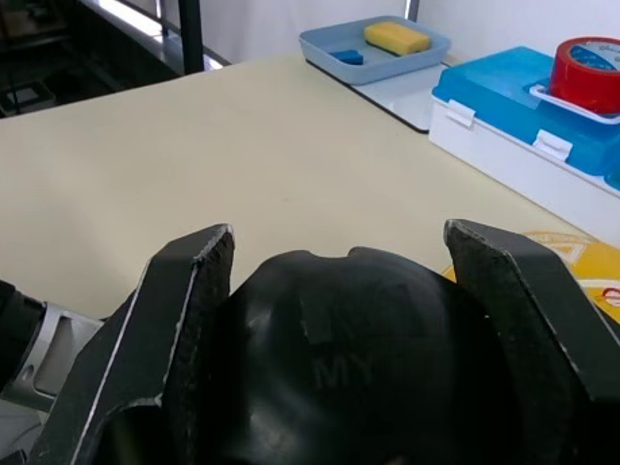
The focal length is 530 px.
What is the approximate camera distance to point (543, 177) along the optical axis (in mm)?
600

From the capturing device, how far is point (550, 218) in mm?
604

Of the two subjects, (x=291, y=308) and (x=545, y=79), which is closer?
(x=291, y=308)

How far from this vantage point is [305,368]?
67 mm

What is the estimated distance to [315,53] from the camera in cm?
87.2

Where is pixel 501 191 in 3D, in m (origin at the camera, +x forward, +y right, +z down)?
(0.641, 0.229, -0.050)

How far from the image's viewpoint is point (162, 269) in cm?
7.4

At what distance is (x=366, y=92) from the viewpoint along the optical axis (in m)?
0.818

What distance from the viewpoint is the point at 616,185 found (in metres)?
0.543

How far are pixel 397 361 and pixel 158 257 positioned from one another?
0.037 m

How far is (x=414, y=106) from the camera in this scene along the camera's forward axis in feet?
2.604

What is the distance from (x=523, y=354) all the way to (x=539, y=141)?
577mm

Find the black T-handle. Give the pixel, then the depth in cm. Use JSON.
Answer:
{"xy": [342, 387], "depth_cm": 6.6}

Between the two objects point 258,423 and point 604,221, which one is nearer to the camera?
point 258,423

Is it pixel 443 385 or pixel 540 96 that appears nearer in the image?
pixel 443 385

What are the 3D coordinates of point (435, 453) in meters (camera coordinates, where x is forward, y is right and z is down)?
(0.066, 0.015, 0.027)

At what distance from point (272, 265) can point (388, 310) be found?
0.019 meters
